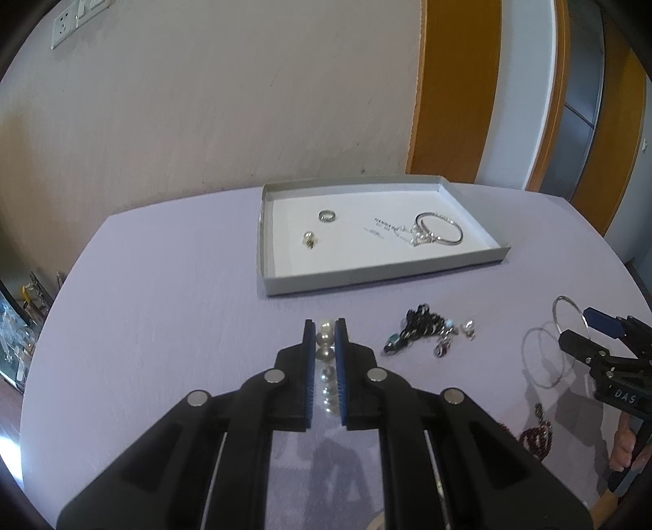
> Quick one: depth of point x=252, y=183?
16.3 in.
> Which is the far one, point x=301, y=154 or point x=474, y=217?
Point x=301, y=154.
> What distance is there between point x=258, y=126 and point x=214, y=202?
5.6 in.
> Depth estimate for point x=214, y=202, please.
14.5 in.
